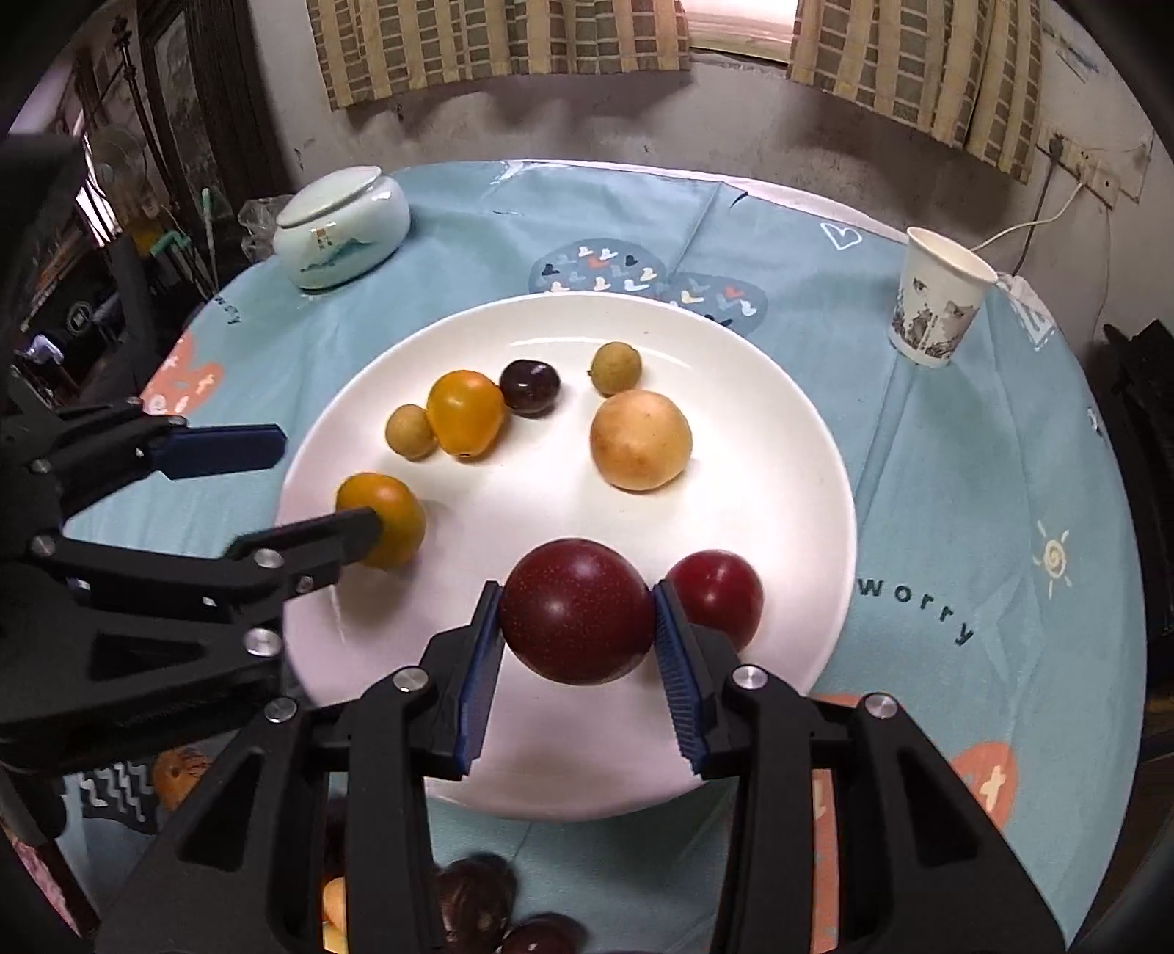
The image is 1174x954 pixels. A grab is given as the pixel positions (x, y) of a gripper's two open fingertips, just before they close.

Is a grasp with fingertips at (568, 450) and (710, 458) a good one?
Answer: Yes

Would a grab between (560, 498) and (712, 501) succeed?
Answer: No

